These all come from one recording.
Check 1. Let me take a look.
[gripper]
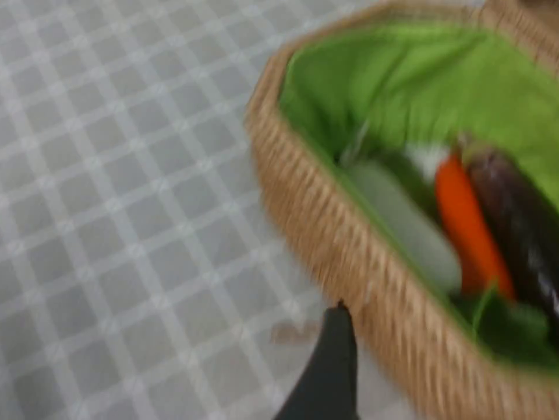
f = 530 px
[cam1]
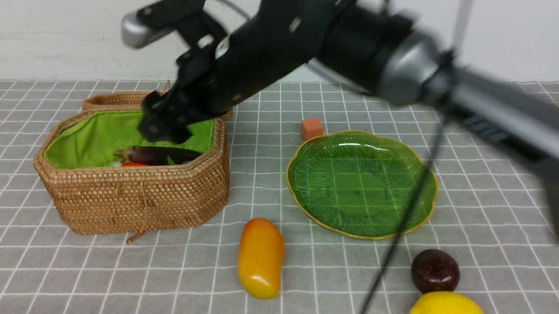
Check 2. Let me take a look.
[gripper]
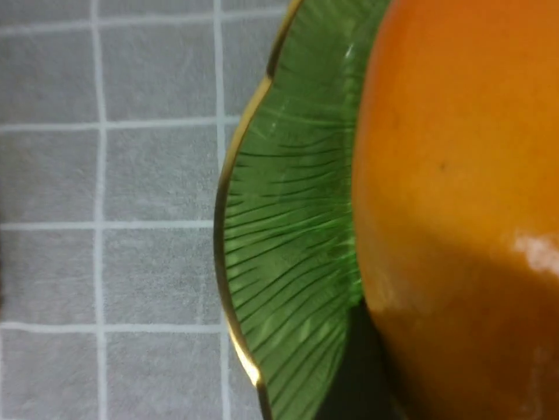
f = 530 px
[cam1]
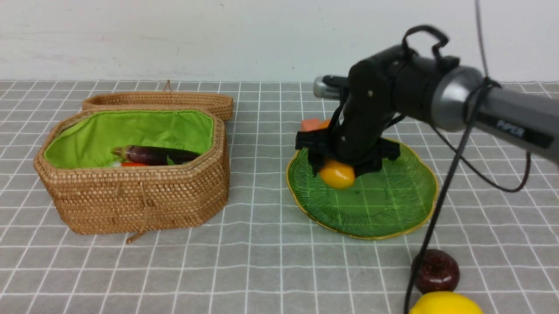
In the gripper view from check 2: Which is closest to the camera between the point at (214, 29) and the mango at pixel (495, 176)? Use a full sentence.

Comparing how far the point at (214, 29) and the mango at pixel (495, 176) are from the camera, the nearer is the mango at pixel (495, 176).

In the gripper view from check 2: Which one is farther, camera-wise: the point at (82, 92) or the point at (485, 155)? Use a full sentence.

Between the point at (82, 92) and the point at (485, 155), the greater distance from the camera belongs to the point at (82, 92).

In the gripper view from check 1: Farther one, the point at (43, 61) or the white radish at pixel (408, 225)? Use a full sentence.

Ranking the point at (43, 61) and the white radish at pixel (408, 225) by depth, the farther comes out as the point at (43, 61).

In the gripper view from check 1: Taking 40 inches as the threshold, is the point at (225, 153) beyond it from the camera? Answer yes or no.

No.

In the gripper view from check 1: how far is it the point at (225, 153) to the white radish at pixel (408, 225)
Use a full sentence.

The estimated distance from the white radish at pixel (408, 225) to the point at (225, 153) is 7.0 inches.

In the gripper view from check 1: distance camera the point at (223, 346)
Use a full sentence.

The z-distance from the camera to the point at (223, 346) is 14.7 inches.

